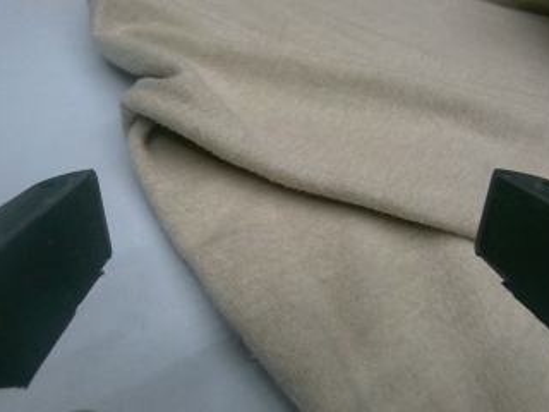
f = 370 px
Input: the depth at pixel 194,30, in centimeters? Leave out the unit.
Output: 23.7
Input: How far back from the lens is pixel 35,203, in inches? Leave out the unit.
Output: 2.6
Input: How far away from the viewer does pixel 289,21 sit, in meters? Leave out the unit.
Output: 0.292
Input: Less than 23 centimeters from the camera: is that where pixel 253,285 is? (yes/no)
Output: Yes
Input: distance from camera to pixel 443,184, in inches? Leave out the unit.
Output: 6.7
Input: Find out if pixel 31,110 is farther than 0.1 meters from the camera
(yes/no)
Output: Yes
